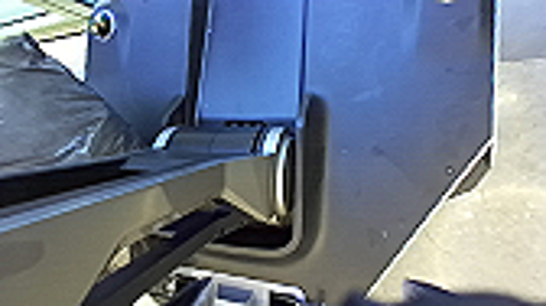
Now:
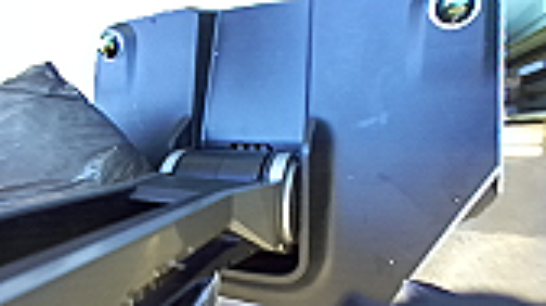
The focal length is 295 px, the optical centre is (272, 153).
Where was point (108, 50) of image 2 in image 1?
[99, 28]
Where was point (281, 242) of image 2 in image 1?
[274, 213]
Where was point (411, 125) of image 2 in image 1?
[404, 99]
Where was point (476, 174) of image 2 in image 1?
[469, 145]
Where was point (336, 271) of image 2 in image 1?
[330, 245]
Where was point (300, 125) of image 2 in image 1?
[294, 101]
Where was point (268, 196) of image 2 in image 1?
[261, 167]
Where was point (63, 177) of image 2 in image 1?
[54, 147]
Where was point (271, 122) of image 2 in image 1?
[265, 99]
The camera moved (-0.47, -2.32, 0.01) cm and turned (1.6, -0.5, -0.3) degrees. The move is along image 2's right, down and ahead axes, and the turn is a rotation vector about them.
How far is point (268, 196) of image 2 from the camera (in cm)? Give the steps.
Match in image 1: (261, 167)
Lens distortion: small
Without the rotation = (261, 167) rotated by (-1.6, 0.5, 0.3) degrees = (263, 175)
Disparity in y = 175 − 196 = -21 px
Pixels from centre = 175 − 153 = 22 px
Depth = (focal length × move down − pixels from centre × move ahead) / disparity = (295 × (-2.32) − 22 × 0.01) / (-21) = (-684.4 − 0.22) / (-21) = -684.62 / (-21) = 32.6 cm
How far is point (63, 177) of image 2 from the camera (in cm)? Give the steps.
Match in image 1: (54, 147)
Lens distortion: small
Without the rotation = (54, 147) rotated by (-1.6, 0.5, 0.3) degrees = (58, 154)
Disparity in y = 154 − 177 = -23 px
Pixels from centre = 154 − 153 = 1 px
Depth = (focal length × move down − pixels from centre × move ahead) / disparity = (295 × (-2.32) − 1 × 0.01) / (-23) = (-684.4 − 0.01) / (-23) = -684.41 / (-23) = 29.8 cm
